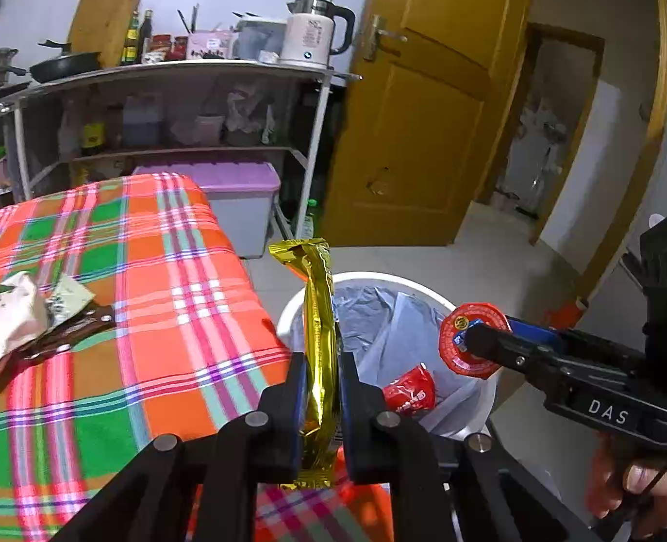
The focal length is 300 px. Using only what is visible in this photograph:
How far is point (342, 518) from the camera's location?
0.121 m

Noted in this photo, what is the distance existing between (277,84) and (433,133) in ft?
2.223

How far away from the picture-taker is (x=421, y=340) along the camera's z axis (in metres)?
0.393

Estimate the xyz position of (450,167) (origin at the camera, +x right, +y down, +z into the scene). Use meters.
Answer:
(0.551, -0.493, 1.274)

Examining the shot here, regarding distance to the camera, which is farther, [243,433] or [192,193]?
[192,193]

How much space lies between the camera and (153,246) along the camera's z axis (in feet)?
0.882

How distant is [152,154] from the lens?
95.2cm

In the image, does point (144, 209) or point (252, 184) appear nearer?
point (144, 209)

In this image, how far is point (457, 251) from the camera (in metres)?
1.598

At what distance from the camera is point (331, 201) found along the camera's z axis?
116.6 centimetres

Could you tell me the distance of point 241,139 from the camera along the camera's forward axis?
3.412 ft

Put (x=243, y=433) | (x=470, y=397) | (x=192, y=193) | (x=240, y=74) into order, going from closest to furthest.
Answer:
(x=243, y=433), (x=470, y=397), (x=192, y=193), (x=240, y=74)

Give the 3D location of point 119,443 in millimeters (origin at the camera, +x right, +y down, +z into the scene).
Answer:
(-125, 100, 119)

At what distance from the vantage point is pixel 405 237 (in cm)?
144.1

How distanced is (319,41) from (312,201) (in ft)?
1.928

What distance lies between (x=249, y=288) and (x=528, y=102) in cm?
326.8

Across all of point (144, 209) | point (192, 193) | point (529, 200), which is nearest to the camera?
point (144, 209)

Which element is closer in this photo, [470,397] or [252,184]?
[470,397]

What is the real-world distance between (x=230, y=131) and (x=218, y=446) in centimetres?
117.8

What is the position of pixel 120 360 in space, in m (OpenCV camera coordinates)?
(-0.148, 0.061, 0.162)

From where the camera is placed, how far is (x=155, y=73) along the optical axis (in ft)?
2.052

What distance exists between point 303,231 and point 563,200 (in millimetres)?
2096

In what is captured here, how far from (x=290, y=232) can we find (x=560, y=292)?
1.738 m
